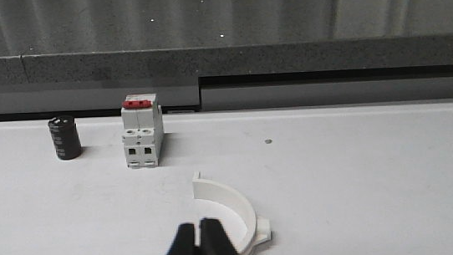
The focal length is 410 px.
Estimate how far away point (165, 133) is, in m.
0.532
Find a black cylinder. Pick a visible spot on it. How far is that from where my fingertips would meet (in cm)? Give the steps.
Where the fingertips would meet: pixel (206, 253), depth ≈ 11.7 cm
Black cylinder: pixel (62, 125), depth ≈ 46.8 cm
Ahead = object depth - fingertip depth = 46.8 - 11.7 = 35.1 cm
Right of the fingertips ≈ -15.5 cm
Down from the fingertips ≈ -4.9 cm
Straight-line distance = √(ahead² + right² + down²) = √(35.1² + (-15.5)² + (-4.9)²) = 38.7 cm
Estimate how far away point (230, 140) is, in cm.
50.5
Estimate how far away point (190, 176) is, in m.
0.447
